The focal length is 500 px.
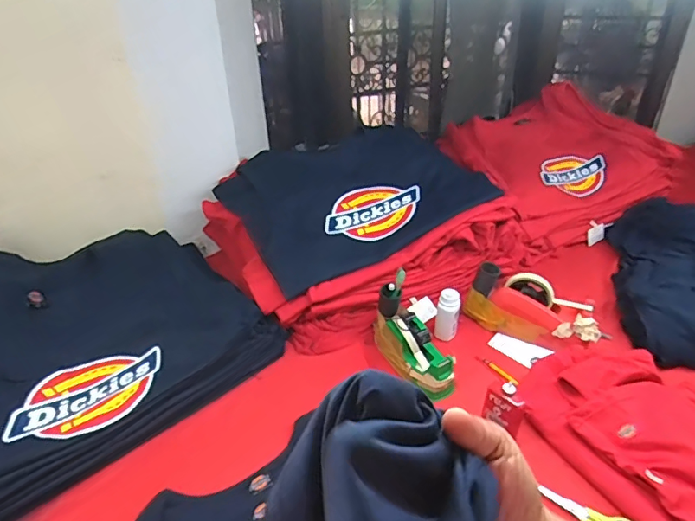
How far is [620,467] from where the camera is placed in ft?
2.320

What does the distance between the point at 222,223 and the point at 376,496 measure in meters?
0.904

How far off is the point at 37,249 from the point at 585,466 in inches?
41.86

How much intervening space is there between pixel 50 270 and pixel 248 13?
0.646 metres

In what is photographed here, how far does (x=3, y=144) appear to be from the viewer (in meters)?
0.929

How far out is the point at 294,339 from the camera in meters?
0.938

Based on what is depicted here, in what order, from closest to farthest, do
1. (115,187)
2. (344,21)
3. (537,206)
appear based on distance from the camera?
(115,187) < (537,206) < (344,21)

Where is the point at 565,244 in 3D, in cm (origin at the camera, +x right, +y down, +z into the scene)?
(51.8, -3.8, 118.2)

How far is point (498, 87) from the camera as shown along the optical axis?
1.888 meters

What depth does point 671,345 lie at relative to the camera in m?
0.884

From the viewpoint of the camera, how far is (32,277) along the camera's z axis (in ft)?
2.773

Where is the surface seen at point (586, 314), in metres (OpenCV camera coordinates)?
(0.420, 0.095, 0.875)

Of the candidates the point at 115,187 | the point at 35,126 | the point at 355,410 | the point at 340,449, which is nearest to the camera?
the point at 340,449

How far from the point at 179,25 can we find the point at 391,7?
967 millimetres

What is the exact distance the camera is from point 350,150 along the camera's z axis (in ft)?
3.652

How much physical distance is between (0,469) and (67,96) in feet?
2.155

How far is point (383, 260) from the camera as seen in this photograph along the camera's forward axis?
0.952 m

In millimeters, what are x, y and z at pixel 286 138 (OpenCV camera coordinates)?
(-208, -411, 1687)

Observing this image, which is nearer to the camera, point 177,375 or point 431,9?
point 177,375

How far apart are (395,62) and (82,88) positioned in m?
1.158

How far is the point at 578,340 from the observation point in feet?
2.869

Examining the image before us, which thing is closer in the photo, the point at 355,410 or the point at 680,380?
the point at 355,410
